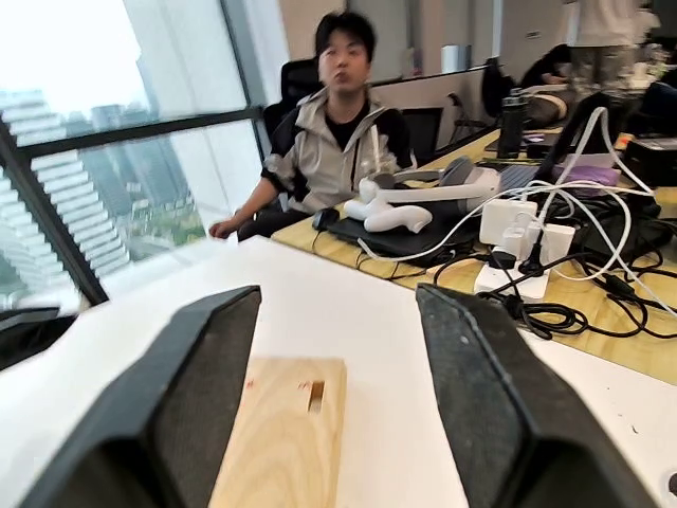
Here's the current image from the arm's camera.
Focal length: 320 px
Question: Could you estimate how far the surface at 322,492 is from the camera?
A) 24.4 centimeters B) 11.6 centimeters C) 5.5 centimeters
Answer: A

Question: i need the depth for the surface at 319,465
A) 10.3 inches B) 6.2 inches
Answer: A

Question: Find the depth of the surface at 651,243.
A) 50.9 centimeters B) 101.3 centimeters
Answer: A

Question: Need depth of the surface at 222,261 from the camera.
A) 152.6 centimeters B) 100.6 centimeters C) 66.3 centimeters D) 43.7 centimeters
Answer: C

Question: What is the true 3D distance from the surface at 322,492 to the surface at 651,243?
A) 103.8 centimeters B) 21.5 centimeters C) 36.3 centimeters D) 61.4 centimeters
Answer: D

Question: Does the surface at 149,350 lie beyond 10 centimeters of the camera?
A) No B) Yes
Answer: A

